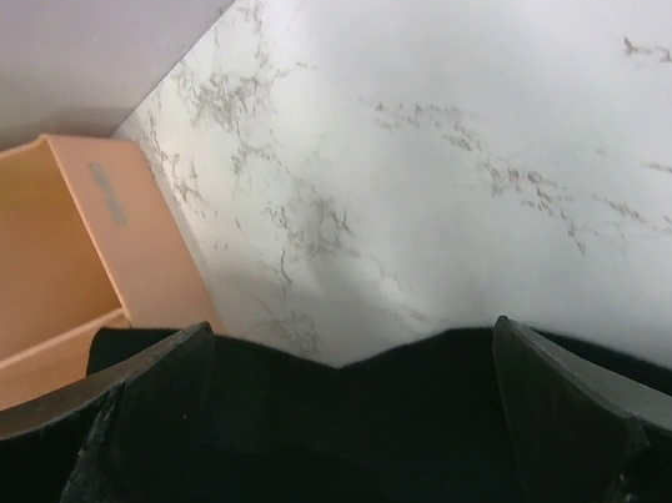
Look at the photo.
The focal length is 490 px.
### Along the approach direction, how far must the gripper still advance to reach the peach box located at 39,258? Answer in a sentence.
Along the gripper's pointing direction, the peach box located at 39,258 lies ahead of the fingertips by 6.6 centimetres.

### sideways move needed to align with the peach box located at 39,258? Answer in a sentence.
The left/right displacement of the peach box located at 39,258 relative to the tool tip is 14.3 centimetres to the left.

